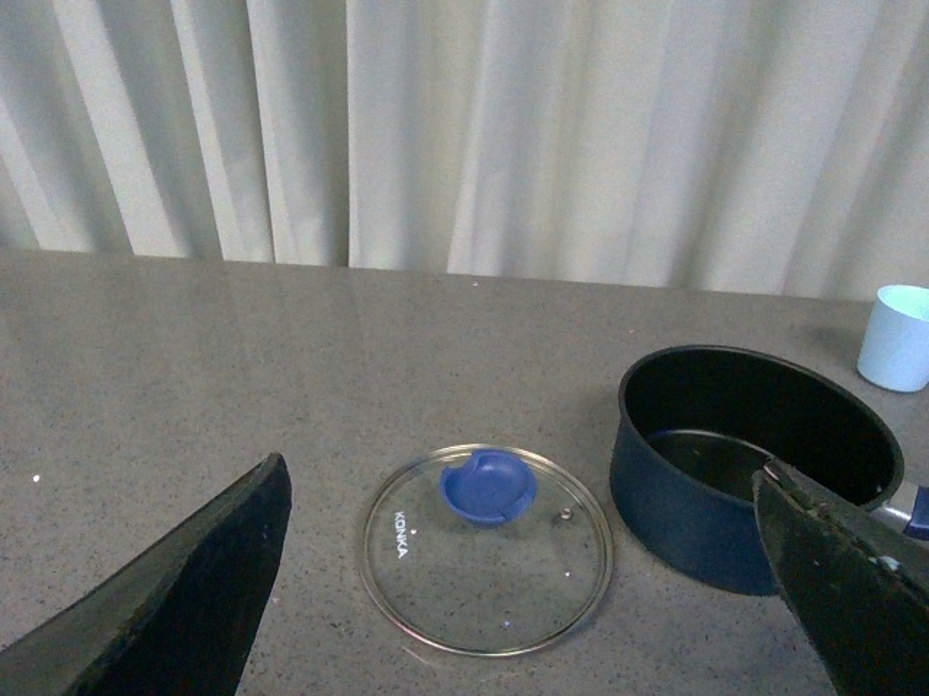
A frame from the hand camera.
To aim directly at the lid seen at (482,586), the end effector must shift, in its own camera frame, down.
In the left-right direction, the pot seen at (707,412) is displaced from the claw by 0.19 m to the right.
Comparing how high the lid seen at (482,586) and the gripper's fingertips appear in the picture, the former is lower.
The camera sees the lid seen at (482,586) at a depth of 0.36 m.
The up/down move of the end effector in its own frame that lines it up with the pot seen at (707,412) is 0.20 m down.
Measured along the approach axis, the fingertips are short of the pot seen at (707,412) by 0.30 m.
